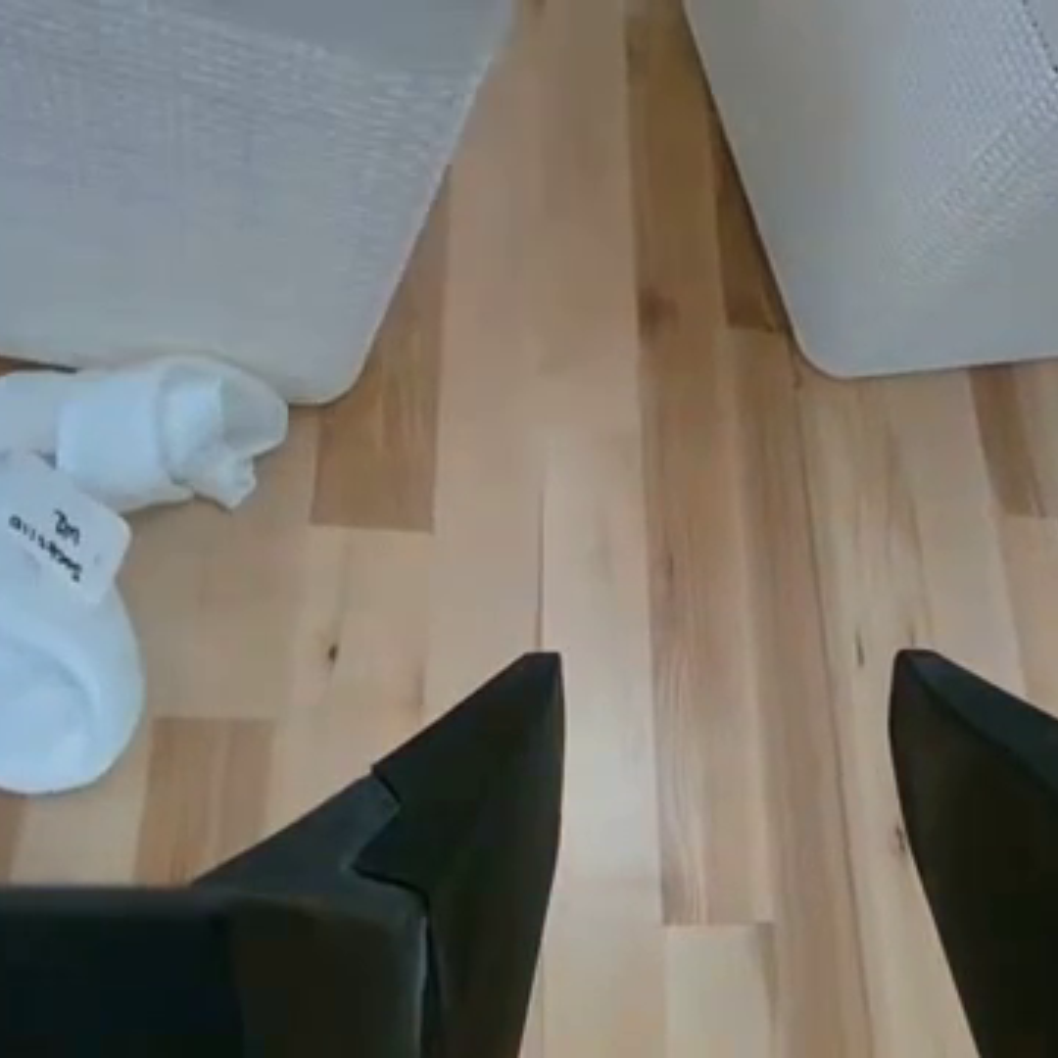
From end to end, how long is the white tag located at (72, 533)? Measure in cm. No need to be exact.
4 cm

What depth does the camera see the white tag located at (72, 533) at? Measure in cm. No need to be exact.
30 cm

